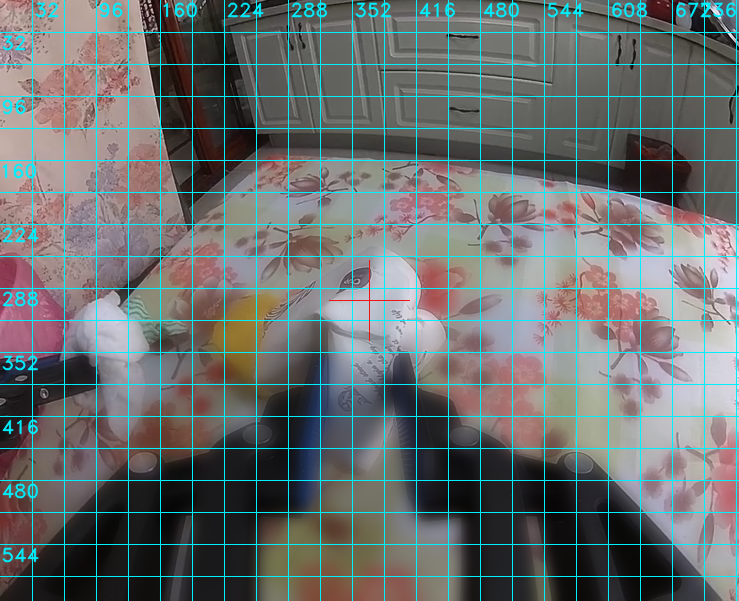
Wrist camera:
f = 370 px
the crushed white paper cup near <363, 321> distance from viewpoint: 12.2 centimeters
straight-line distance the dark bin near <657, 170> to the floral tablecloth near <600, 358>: 130.2 centimeters
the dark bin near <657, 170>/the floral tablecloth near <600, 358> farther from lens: the dark bin
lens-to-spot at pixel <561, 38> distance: 100.6 centimeters
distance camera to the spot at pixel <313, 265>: 30.6 centimeters
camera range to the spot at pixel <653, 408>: 18.0 centimeters
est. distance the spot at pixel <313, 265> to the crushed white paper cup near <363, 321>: 19.2 centimeters
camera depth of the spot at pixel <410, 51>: 127.7 centimeters
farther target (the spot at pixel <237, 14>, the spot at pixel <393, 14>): the spot at pixel <237, 14>
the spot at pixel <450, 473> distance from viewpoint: 7.4 centimeters
